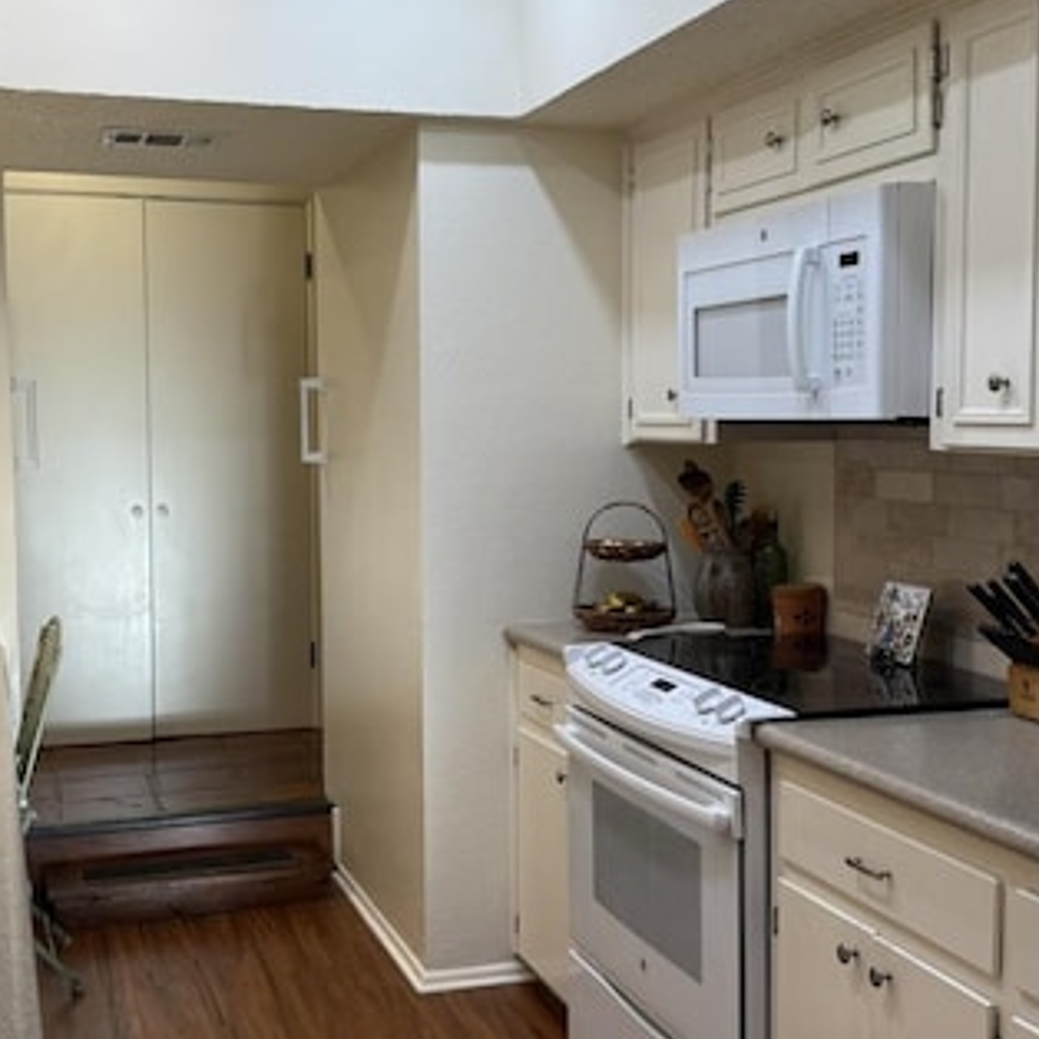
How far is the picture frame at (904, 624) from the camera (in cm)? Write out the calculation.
Opposite edges: (908, 582), (890, 666)
Real span ~ 17.7 cm
Span in the image = sqrt((908 - 890)**2 + (666 - 582)**2) = 86 px
Focal length ~ 1370 px
Depth = focal length * real span / span in the image = 1370 * 17.7 / 86 = 282.0 cm
